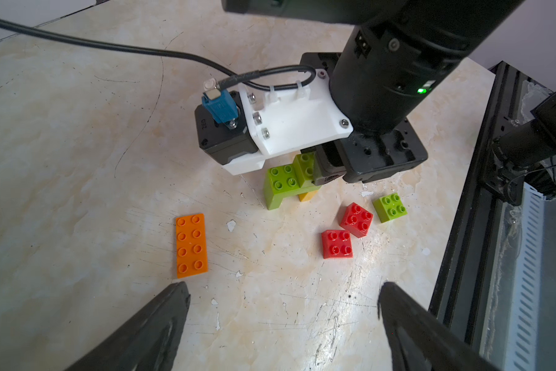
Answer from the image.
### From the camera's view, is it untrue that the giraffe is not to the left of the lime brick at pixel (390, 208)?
yes

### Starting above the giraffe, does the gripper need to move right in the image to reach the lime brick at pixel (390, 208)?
yes

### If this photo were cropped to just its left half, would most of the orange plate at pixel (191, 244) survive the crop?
yes

